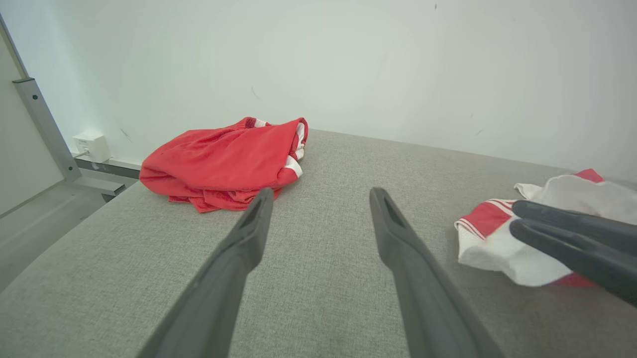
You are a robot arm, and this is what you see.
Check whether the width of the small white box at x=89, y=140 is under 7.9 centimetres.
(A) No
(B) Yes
(A) No
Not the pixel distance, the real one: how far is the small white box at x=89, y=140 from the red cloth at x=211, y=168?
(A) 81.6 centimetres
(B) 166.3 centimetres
(A) 81.6 centimetres
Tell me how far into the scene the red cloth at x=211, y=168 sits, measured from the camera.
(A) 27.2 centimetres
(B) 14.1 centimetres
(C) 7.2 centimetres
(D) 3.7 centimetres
(A) 27.2 centimetres
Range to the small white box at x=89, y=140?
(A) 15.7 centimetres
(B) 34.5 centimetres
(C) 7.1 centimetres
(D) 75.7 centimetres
(D) 75.7 centimetres
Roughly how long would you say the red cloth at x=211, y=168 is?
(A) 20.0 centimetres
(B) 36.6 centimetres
(A) 20.0 centimetres
